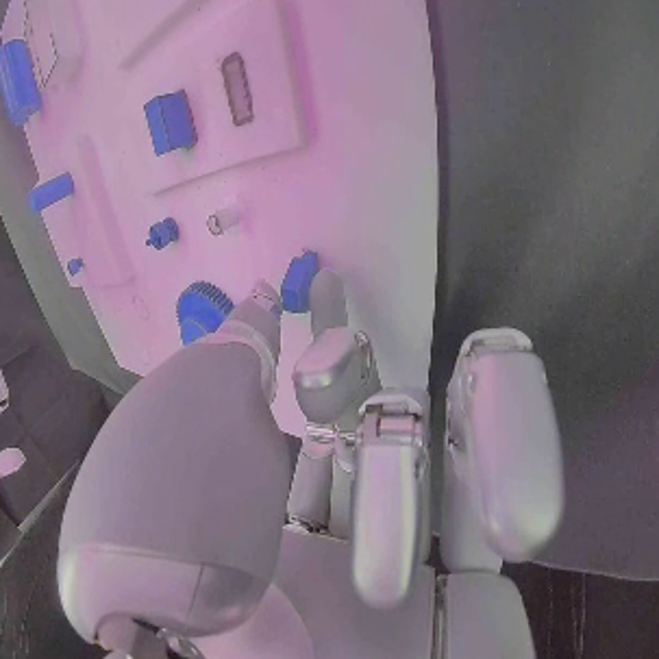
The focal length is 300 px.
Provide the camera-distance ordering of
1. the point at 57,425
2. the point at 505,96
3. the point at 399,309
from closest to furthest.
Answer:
1. the point at 505,96
2. the point at 399,309
3. the point at 57,425

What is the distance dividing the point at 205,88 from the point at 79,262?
0.719ft

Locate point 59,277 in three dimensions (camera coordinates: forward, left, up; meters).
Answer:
(0.324, 0.406, 0.077)

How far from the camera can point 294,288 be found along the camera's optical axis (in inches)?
5.06

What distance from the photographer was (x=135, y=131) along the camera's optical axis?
0.14m

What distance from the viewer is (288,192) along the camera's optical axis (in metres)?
0.13

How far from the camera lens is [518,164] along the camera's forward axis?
9.3 centimetres

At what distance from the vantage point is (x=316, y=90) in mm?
103

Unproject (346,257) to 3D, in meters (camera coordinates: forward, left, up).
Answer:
(0.134, -0.008, 0.026)

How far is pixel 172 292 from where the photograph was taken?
204 mm

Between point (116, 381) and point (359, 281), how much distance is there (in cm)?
45.7

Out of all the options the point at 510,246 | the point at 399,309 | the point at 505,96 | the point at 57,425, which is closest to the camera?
the point at 505,96

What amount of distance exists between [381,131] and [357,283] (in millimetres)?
56

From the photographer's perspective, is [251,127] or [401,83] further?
[251,127]

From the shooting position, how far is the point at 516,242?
105 millimetres

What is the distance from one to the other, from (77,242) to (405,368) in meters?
0.30

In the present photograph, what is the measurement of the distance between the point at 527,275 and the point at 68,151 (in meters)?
0.30

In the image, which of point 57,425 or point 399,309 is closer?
point 399,309

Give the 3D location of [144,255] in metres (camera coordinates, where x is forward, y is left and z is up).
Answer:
(0.197, 0.142, 0.050)

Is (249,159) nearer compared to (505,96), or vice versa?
(505,96)

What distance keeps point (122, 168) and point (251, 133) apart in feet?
0.38

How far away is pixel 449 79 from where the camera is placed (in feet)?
0.29

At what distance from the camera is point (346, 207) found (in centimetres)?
12.3
